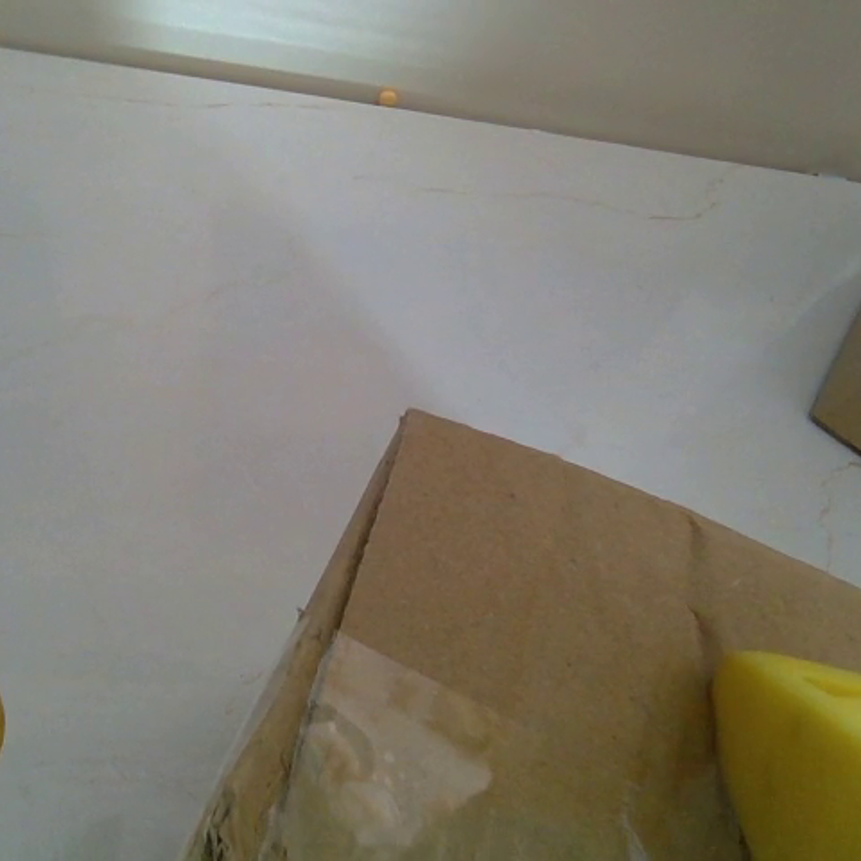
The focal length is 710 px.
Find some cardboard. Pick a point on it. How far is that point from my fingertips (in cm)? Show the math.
Where the fingertips would meet: pixel (350, 692), depth ≈ 9.4 cm
Cardboard: pixel (519, 626), depth ≈ 9.6 cm
Ahead = object depth - fingertip depth = 9.6 - 9.4 = 0.2 cm
Right of the fingertips ≈ 2.3 cm
Down from the fingertips ≈ -0.8 cm
Straight-line distance = sqrt(ahead^2 + right^2 + down^2) = sqrt(0.2^2 + 2.3^2 + (-0.8)^2) = 2.4 cm
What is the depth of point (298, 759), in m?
0.083
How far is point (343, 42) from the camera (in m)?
0.417
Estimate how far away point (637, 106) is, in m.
0.460
